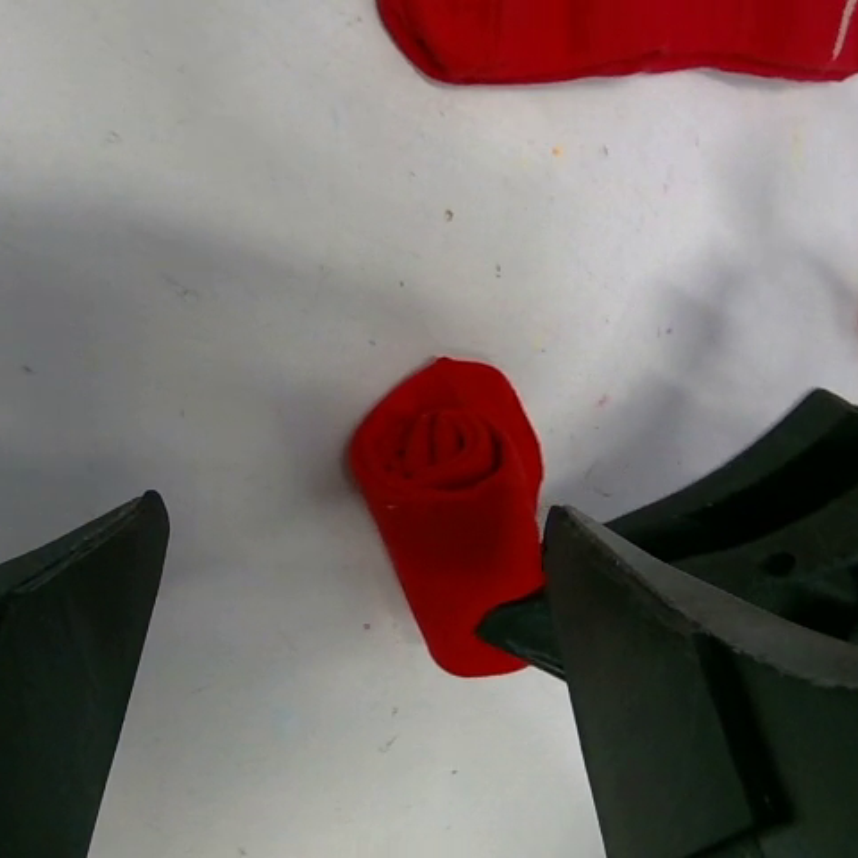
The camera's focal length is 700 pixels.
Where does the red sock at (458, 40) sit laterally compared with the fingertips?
Best guess: 2 cm to the right.
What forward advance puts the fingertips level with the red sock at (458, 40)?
9 cm.
